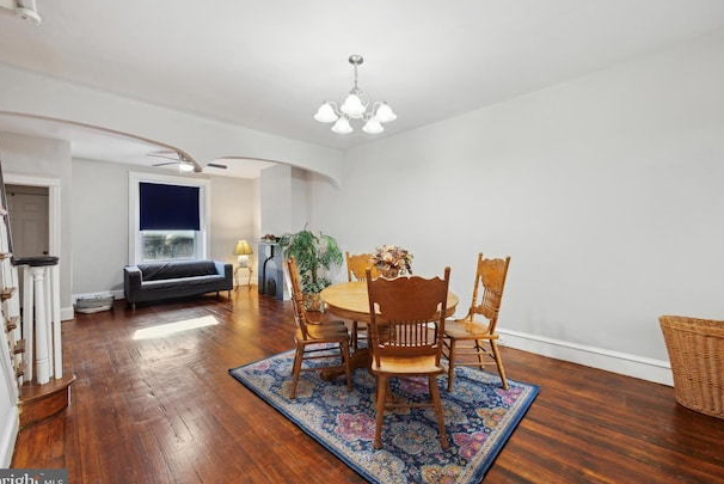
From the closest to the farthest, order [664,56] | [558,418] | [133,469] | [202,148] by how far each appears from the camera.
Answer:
1. [133,469]
2. [558,418]
3. [664,56]
4. [202,148]

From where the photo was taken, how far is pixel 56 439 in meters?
1.96

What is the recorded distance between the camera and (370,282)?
5.82ft

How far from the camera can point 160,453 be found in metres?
1.84

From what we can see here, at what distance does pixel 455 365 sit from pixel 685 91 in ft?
9.40

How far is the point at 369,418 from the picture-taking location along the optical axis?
2.13 meters

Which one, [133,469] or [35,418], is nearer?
[133,469]

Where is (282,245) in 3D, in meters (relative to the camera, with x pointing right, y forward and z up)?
(-1.42, 5.63, -0.06)

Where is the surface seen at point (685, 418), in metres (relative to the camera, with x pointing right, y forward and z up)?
(2.18, 2.07, -1.19)

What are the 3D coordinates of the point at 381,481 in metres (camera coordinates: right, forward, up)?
(0.10, 1.61, -1.22)

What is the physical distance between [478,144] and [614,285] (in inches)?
78.0

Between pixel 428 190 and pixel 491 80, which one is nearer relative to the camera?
pixel 491 80

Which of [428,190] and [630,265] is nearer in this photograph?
[630,265]

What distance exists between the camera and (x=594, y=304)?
9.37 ft

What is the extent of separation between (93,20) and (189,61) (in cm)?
61

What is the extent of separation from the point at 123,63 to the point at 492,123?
141 inches

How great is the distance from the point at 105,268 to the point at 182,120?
12.8 feet

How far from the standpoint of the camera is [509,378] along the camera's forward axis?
2718mm

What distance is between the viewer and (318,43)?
2.36 m

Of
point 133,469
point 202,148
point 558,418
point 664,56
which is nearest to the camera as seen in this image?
point 133,469

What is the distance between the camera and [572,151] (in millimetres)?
2957

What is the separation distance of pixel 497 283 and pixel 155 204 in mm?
6657

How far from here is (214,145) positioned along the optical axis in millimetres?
3944
